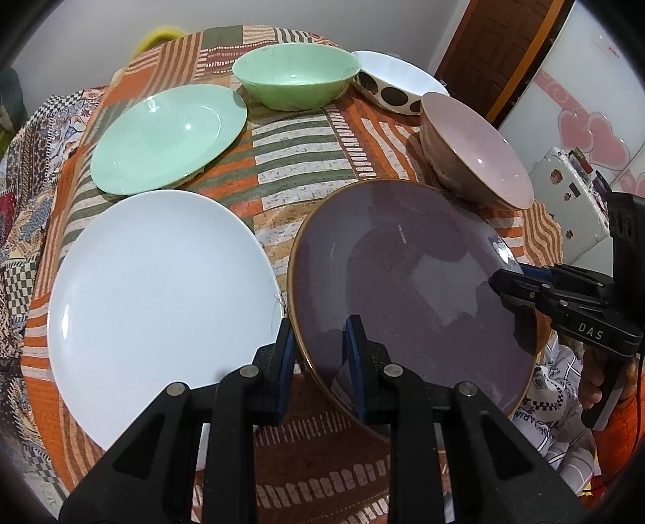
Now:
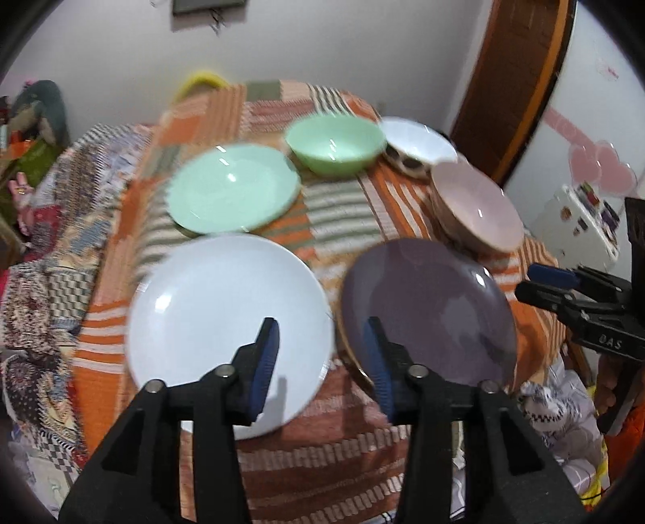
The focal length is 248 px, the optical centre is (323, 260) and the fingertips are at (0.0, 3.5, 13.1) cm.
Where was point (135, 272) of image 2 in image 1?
[60, 254]
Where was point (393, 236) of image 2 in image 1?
[370, 177]
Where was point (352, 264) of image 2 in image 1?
[313, 218]
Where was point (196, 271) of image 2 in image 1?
[111, 245]
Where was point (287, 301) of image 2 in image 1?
[220, 278]
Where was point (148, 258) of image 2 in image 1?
[70, 235]
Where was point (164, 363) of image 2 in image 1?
[78, 365]
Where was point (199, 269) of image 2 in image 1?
[114, 242]
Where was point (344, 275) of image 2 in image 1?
[301, 234]
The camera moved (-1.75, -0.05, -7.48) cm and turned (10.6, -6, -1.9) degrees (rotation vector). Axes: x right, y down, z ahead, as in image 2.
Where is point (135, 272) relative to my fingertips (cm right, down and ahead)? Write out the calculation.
Match in image 1: (60, 254)
Lens distortion: too large to triangulate
Estimated depth ≈ 23.8 cm
Right of the camera ≈ -22.9 cm
Down from the camera ≈ 1.5 cm
From the fingertips = (right, down, depth) - fingertips = (-22.9, 1.5, 23.8) - (0.0, 3.5, 13.1) = (-22.9, -2.0, 10.7) cm
Would the fingertips close on that exact spot? no
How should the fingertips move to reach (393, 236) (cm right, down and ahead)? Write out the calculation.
Match in image 1: (370, 177)
Lens distortion: small
Without the rotation = (370, 177) rotated by (-10.6, 6, 1.9) degrees = (397, 226)
Disparity in y = 226 - 236 = -10 px
Pixels from centre = 226 - 260 = -34 px
Depth = (focal length × move down - pixels from centre × move ahead) / disparity = (248 × (-0.05) - (-34) × (-7.48)) / (-10) = (-12.4 - 254.32) / (-10) = -266.72 / (-10) = 26.7 cm
Right of the camera ≈ 7.7 cm
Down from the camera ≈ -2.7 cm
From the fingertips = (right, down, depth) - fingertips = (7.7, -2.7, 26.7) - (0.0, 3.5, 13.1) = (7.7, -6.2, 13.6) cm
Would the fingertips close on that exact spot? no
